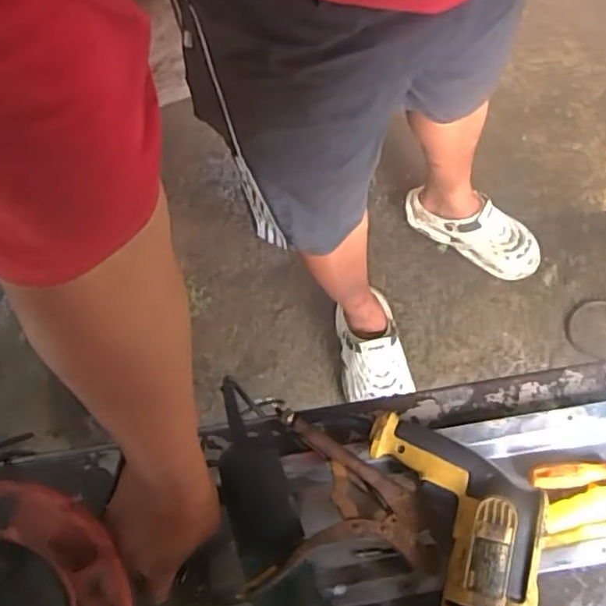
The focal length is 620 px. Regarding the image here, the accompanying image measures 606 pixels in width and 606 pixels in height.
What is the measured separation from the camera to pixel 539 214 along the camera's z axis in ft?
4.35

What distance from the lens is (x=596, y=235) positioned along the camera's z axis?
50.79 inches

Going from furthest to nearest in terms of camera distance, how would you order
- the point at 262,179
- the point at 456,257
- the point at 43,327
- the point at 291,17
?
the point at 456,257 > the point at 262,179 > the point at 291,17 > the point at 43,327

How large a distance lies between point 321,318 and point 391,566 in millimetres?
709

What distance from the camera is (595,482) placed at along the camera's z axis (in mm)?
602

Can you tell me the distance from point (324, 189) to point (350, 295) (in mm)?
358

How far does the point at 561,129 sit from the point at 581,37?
26.0 cm

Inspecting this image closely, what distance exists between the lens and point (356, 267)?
3.341ft

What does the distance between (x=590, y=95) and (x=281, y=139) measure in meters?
1.09

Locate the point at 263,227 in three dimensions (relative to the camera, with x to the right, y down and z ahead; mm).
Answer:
(-53, -110, 925)

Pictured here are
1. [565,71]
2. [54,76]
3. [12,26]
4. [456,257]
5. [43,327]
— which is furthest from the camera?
[565,71]

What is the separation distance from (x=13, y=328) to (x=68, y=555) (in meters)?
0.87

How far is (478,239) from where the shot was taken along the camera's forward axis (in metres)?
1.24

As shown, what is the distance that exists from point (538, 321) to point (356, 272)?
44.5 cm

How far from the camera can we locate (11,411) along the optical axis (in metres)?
1.33

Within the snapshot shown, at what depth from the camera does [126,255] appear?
37.7 cm

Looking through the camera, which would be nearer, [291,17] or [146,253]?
[146,253]

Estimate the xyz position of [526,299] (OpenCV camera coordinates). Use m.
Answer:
(0.466, -0.007, 1.250)

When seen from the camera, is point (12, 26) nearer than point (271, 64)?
Yes

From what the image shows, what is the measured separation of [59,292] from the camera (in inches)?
14.69

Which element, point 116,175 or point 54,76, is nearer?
point 54,76

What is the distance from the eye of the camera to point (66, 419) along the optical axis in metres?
1.21

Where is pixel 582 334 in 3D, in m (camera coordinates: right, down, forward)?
(0.564, 0.062, 1.198)
